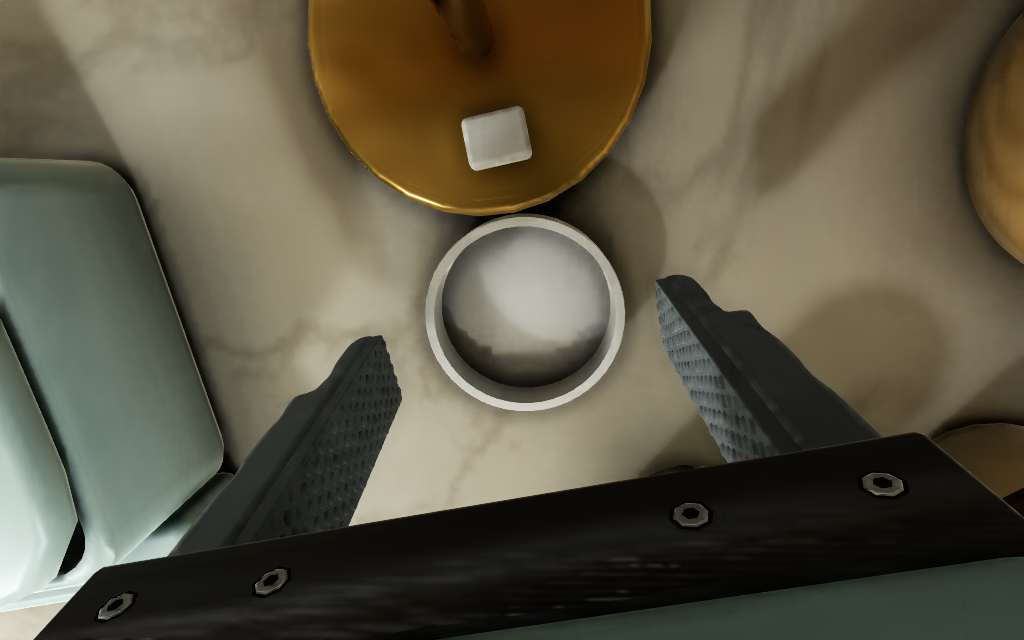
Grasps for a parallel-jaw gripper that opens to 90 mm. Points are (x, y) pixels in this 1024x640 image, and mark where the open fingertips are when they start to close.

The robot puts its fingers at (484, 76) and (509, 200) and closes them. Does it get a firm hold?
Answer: No

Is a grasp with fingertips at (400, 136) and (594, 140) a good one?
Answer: Yes

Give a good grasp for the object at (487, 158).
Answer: [[444, 145], [549, 135]]

